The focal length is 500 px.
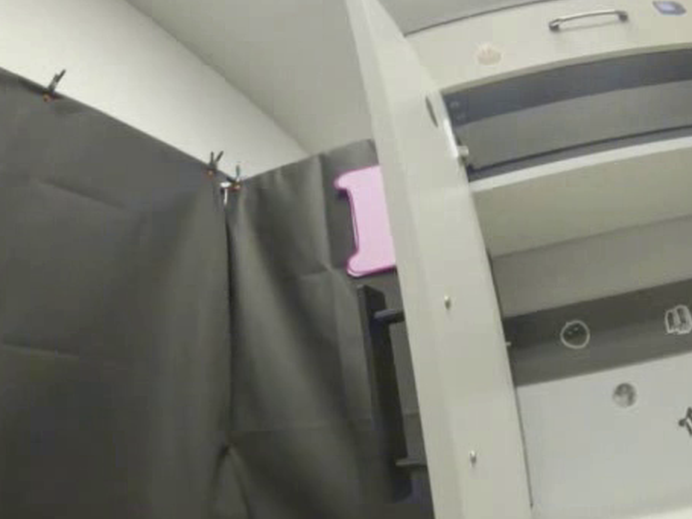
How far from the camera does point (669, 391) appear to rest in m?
0.534

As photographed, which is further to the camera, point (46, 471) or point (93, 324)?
point (93, 324)

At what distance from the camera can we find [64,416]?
78.7cm

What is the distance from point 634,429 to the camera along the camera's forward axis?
54.1cm

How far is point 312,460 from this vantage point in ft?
3.126

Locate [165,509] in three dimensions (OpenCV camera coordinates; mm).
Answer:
(-395, 579, 849)

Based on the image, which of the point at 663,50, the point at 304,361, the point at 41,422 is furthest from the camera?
the point at 304,361

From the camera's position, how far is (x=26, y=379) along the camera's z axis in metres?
0.753

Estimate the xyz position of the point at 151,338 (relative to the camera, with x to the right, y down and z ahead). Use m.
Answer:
(-0.462, 0.198, 1.070)

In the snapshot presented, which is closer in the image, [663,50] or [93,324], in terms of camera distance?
[663,50]

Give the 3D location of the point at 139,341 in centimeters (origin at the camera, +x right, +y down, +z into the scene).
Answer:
(-47.9, 20.0, 103.4)

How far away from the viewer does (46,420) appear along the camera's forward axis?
0.748m

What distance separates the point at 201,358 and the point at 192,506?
0.400 metres

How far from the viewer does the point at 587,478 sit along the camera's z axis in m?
0.548

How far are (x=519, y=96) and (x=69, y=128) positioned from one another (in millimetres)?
1074

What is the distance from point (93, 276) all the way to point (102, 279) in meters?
0.025

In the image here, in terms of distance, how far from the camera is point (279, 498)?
962mm

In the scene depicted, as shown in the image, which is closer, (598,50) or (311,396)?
(598,50)

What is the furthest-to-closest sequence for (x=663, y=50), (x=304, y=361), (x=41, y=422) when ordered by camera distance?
(x=304, y=361)
(x=41, y=422)
(x=663, y=50)

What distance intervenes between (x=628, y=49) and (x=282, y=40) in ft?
7.117

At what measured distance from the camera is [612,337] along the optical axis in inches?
23.75

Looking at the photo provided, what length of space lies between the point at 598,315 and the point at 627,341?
60mm

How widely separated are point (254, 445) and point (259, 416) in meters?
0.080
